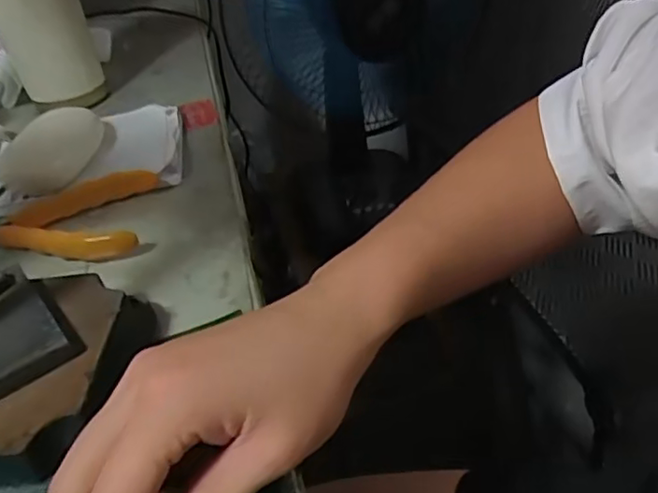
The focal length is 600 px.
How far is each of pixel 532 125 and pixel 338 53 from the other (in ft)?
1.540

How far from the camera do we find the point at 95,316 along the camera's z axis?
0.963 feet

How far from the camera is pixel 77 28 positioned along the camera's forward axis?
21.28 inches

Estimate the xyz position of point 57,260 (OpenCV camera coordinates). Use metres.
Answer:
(-0.169, 0.008, 0.387)

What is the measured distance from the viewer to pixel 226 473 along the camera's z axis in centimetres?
21.5

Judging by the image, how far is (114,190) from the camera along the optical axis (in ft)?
1.398

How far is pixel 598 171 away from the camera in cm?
30.8

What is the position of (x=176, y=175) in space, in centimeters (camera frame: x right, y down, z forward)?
(-10.9, -5.1, 43.8)

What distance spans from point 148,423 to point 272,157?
3.369 feet

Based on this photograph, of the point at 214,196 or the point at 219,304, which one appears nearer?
the point at 219,304

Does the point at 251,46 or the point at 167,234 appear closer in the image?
the point at 167,234

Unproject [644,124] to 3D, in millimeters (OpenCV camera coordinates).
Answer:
(141, -55, 264)

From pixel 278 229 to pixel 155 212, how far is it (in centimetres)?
51.5

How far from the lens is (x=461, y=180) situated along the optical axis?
313 millimetres

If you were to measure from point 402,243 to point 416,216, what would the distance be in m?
0.026

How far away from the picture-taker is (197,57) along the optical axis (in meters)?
0.642

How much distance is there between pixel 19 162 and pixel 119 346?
0.213 metres

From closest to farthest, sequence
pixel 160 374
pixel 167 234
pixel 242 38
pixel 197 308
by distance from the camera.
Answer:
pixel 160 374
pixel 197 308
pixel 167 234
pixel 242 38

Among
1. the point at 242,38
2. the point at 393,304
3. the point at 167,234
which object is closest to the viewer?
the point at 393,304

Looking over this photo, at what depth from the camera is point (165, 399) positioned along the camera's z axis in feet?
0.668

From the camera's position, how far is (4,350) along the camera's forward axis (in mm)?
269

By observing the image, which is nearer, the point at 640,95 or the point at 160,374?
the point at 160,374

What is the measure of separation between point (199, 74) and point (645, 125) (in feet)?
1.513
